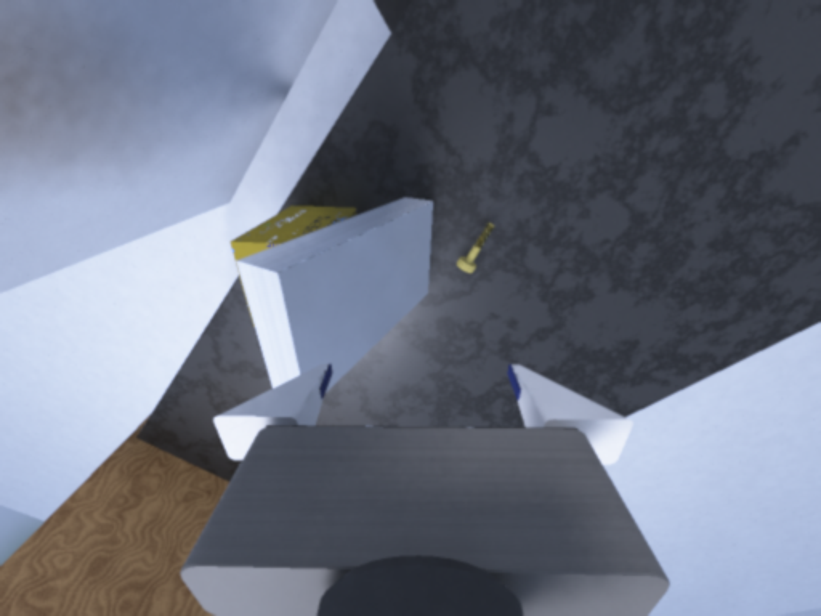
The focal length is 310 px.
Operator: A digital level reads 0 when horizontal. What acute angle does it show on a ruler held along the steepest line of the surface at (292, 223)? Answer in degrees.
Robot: 90°
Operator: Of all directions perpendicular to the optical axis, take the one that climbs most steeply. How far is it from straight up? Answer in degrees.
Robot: 59°
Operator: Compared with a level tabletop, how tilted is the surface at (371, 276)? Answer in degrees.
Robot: 67°
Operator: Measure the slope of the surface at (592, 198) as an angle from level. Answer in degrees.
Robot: 0°
